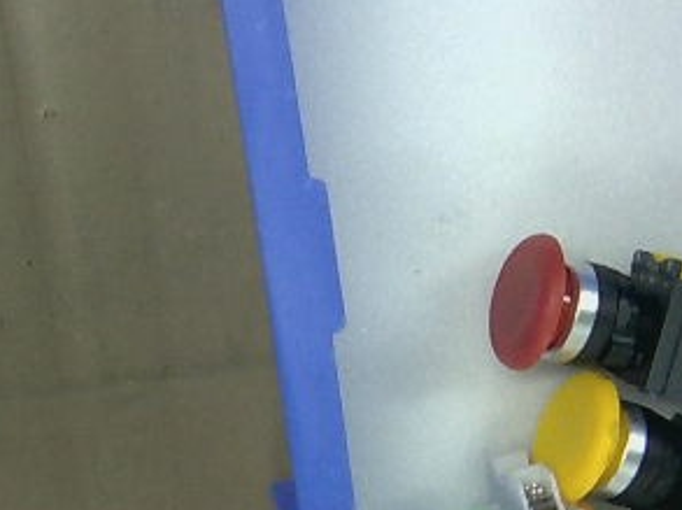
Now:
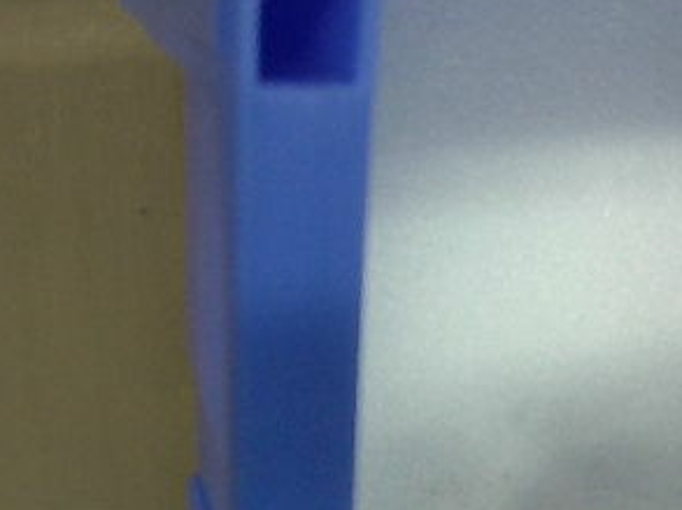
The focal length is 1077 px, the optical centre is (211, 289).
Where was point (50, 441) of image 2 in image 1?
out of view
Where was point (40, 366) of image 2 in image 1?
out of view
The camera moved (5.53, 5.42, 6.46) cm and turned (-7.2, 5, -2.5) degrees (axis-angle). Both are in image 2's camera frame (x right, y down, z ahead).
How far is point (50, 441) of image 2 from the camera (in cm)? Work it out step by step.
Match in image 1: out of view, so can't triangulate
Estimated depth ≈ 32.0 cm
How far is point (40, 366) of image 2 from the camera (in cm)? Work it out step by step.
Match in image 1: out of view, so can't triangulate
Estimated depth ≈ 31.3 cm
